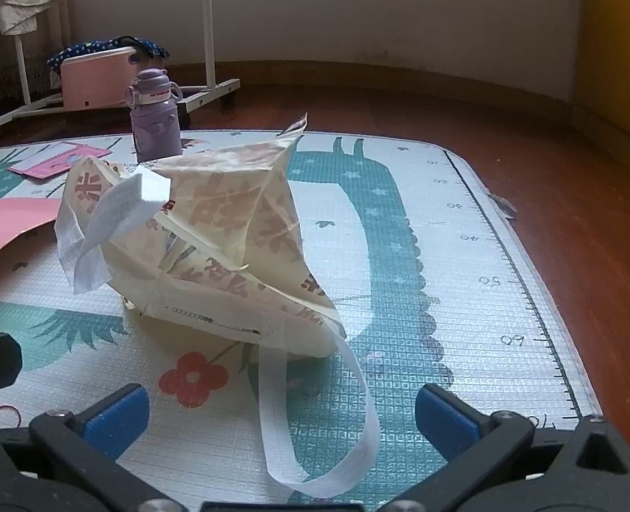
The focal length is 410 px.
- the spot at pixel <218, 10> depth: 135.1 centimeters
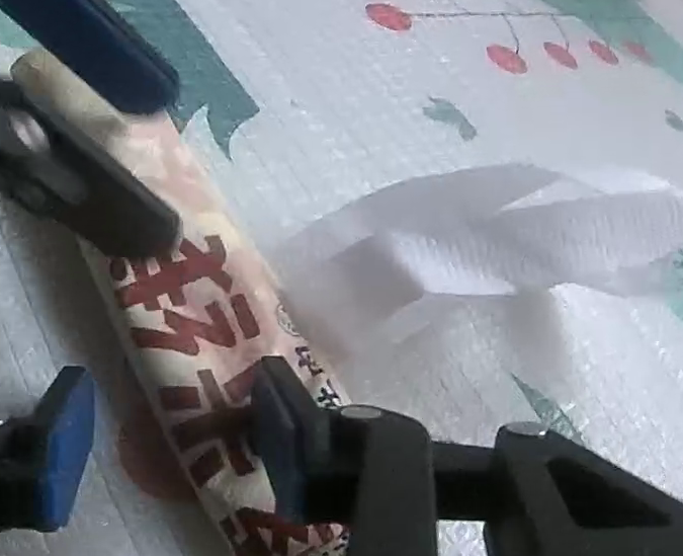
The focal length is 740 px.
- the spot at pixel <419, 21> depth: 35.0 centimeters
